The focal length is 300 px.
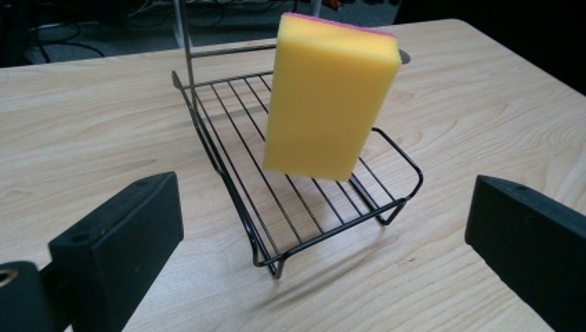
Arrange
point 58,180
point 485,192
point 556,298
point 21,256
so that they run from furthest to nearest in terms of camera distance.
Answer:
point 58,180 > point 21,256 > point 485,192 > point 556,298

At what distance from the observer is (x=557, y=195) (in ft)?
1.053

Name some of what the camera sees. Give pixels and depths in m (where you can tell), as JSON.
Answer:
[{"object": "table", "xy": [89, 132], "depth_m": 0.279}, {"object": "yellow sponge", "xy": [328, 97], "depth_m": 0.180}, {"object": "wire rack", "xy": [304, 201]}]

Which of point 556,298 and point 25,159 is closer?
point 556,298

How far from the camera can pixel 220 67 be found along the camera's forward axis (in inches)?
14.89

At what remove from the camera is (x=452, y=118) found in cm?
38.1

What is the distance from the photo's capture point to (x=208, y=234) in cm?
23.3

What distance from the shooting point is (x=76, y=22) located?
1.524 meters

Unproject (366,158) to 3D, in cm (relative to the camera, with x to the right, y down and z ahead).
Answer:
(7.7, -0.8, 31.3)

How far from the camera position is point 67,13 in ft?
4.920

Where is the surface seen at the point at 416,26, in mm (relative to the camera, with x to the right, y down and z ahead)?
(229, -258, 553)

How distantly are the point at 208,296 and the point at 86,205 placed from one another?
0.122 meters

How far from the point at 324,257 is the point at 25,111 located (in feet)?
1.012

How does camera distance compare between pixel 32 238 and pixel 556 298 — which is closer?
pixel 556 298

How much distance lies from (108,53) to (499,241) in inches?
67.73

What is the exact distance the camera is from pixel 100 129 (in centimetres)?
28.3

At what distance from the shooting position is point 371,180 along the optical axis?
0.961 feet

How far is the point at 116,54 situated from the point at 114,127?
55.29 inches
